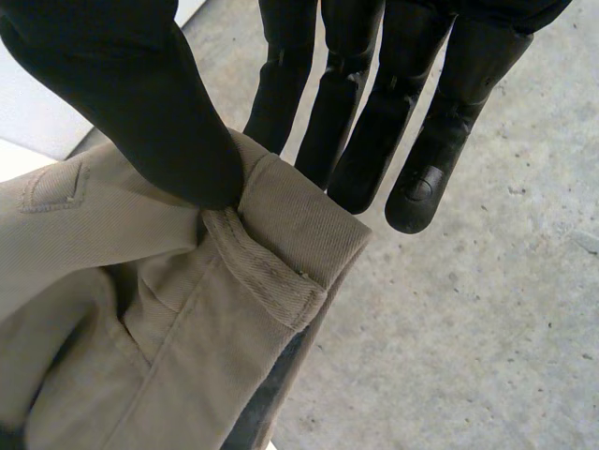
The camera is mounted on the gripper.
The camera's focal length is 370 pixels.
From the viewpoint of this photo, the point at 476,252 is 57.7 cm away.
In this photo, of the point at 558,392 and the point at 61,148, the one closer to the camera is the point at 558,392.
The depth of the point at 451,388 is 55.3 cm.
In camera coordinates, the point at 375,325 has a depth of 60.2 cm.
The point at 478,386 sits 54.3 cm from the camera.
